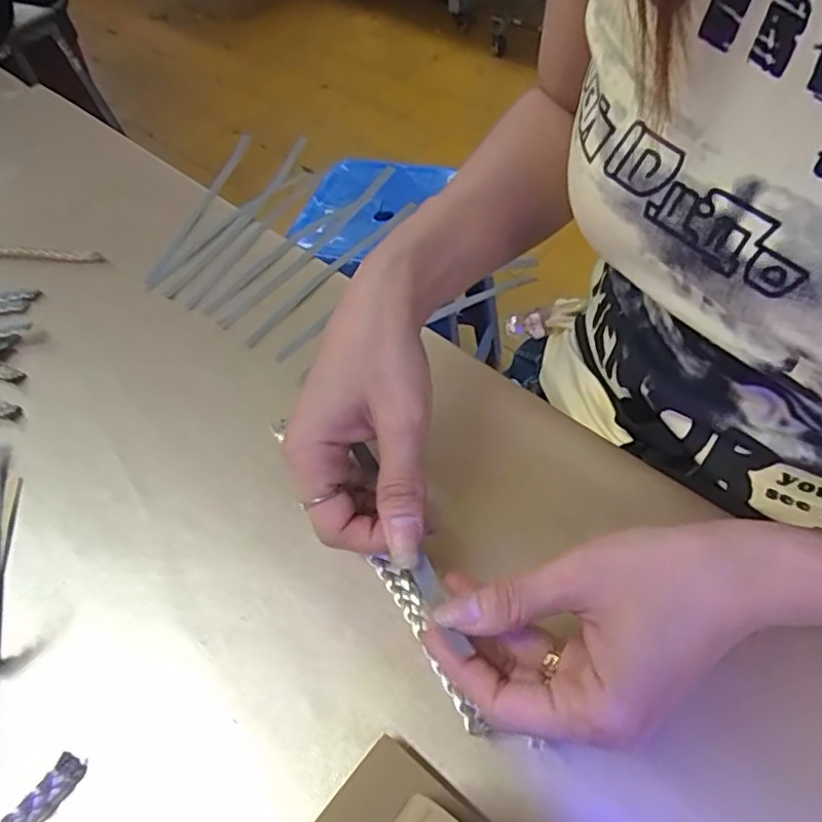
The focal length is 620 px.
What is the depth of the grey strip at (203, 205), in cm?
51.9
